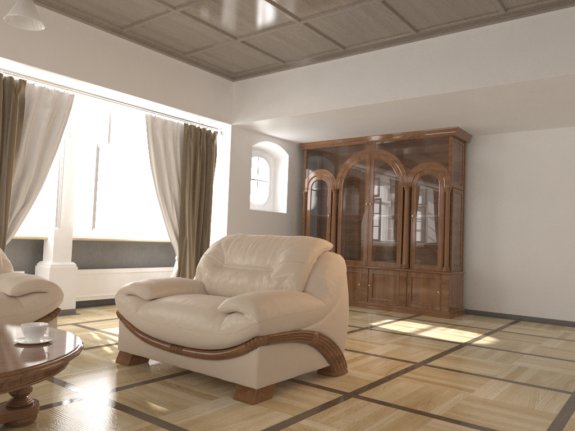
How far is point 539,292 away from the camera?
5.88m

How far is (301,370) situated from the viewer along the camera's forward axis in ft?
9.57

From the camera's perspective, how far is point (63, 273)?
510 cm

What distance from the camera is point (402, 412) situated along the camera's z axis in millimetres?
2572

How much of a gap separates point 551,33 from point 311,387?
348cm

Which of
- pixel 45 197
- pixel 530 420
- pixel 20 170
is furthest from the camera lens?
pixel 45 197

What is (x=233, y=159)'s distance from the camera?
21.0ft

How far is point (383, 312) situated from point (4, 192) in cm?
434

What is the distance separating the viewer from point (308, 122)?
608 cm

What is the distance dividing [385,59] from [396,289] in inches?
113

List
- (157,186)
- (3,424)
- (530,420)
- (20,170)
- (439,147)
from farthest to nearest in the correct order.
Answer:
(439,147) → (157,186) → (20,170) → (530,420) → (3,424)

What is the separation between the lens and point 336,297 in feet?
10.5

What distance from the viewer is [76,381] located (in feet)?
9.50

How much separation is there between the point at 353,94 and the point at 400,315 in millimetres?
2684

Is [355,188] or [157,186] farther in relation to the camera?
[355,188]

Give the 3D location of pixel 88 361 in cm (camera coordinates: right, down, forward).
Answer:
(-134, 98, 335)

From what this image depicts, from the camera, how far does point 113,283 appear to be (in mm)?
5898

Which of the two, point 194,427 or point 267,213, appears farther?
point 267,213

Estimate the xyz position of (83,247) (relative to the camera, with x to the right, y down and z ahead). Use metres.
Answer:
(-2.34, 0.37, 5.72)

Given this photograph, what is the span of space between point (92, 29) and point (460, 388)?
14.7 feet

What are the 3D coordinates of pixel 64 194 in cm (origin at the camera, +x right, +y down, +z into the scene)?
(-231, -22, 516)

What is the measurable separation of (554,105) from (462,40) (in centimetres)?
122

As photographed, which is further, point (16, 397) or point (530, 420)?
point (530, 420)
